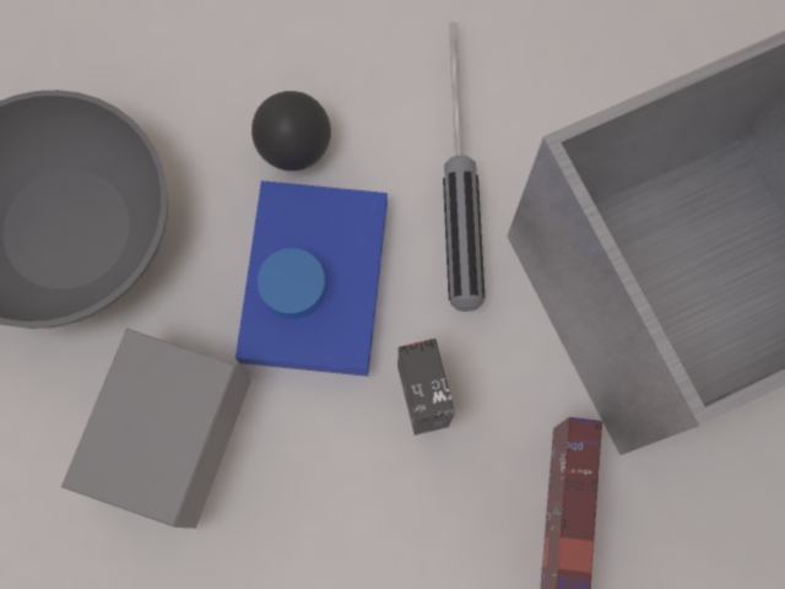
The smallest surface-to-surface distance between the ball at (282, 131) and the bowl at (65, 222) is 4.7 cm.
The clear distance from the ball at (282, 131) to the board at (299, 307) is 0.6 cm.
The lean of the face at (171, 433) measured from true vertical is 90 degrees.
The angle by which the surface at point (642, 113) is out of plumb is 0 degrees.
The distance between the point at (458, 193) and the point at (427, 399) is 11.5 cm.
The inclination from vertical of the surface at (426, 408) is 90 degrees.
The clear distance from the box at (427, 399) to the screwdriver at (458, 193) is 2.6 cm.
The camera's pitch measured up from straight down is 14 degrees.
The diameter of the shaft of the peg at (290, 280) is 3.2 cm.
